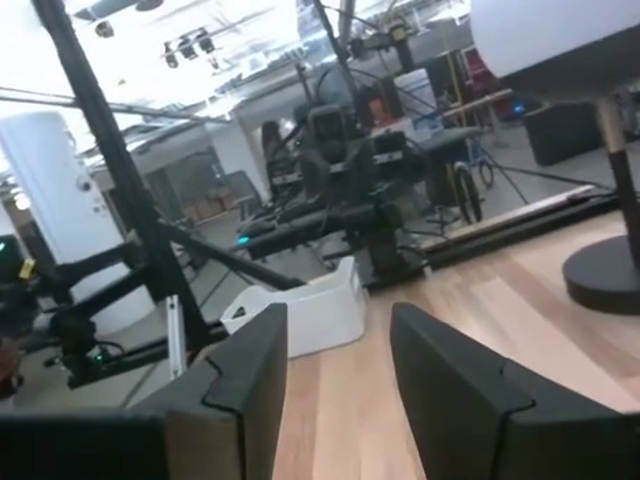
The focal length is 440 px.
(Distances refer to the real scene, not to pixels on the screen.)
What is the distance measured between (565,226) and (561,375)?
39.6 cm

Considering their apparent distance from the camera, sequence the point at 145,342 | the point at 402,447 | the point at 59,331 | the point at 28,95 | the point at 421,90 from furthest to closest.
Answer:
the point at 28,95 → the point at 421,90 → the point at 145,342 → the point at 59,331 → the point at 402,447

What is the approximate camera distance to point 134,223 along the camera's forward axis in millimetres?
738

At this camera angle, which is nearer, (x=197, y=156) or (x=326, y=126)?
(x=326, y=126)

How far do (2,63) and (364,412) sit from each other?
4.466 m

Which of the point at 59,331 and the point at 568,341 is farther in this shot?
the point at 59,331

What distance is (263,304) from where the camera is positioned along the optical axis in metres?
0.729

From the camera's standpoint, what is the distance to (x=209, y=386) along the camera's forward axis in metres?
0.064

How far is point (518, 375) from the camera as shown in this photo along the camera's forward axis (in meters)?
0.070

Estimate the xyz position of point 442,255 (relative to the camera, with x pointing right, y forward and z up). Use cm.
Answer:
(20.1, 74.3, -2.5)

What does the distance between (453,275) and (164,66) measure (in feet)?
14.504

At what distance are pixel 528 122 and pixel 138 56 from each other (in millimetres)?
3810

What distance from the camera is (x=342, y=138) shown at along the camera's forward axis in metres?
0.602

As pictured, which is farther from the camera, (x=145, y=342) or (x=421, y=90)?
(x=421, y=90)

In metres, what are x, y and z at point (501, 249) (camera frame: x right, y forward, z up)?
(0.290, 0.724, -0.016)

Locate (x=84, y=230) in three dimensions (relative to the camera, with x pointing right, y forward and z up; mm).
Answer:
(-2125, 3871, 86)

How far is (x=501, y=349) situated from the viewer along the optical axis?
46.6 cm

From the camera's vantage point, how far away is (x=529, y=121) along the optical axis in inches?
167.58

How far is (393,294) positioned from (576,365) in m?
0.324

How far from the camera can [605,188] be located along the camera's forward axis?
2.478 feet

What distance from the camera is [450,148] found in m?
1.250

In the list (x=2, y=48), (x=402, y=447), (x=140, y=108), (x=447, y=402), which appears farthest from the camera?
(x=140, y=108)

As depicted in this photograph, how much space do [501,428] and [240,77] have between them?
4861 mm
